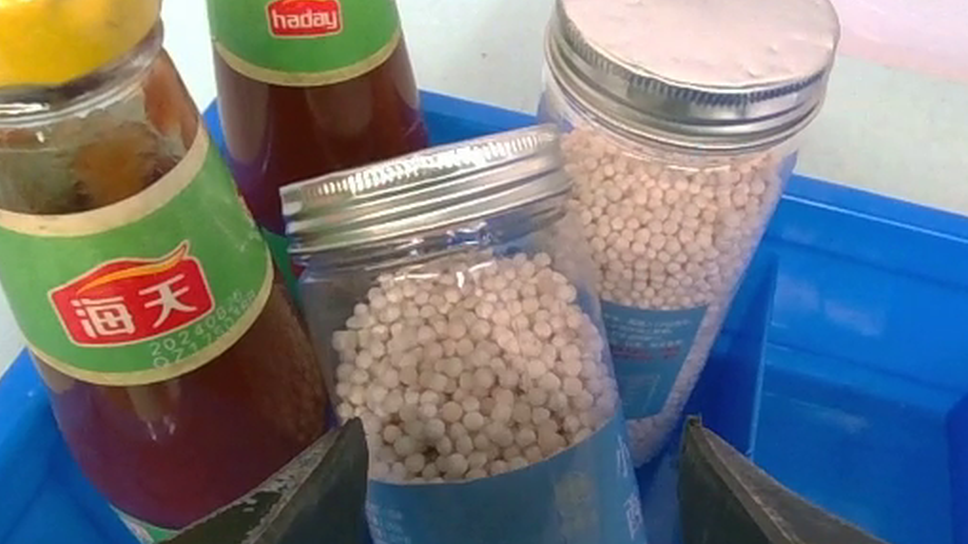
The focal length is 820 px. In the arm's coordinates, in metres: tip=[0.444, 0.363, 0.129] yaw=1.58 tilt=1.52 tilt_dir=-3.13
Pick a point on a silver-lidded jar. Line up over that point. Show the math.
Silver-lidded jar: at (693, 27)
Where the gripper would land: (520, 461)
Gap right in the image: about 0.032 m
Gap up in the image: about 0.071 m
Image right, in the arm's axes = (cos(yaw), sin(yaw)) = (cos(1.58), sin(1.58)) = (-0.009, 1.000)
Image up, in the arm's axes = (-sin(yaw), cos(yaw)) = (-1.000, -0.009)
Move = gap right * image right + gap up * image up = 0.032 * (-0.009, 1.000) + 0.071 * (-1.000, -0.009) = (-0.071, 0.031) m
Target = tip + move = (0.444, 0.363) + (-0.071, 0.031) = (0.373, 0.394) m
Length of the move = sqrt((-0.071)^2 + 0.031^2) = 0.077 m
Lined up to begin with (within 0.02 m)? 0.077 >= 0.02, so no
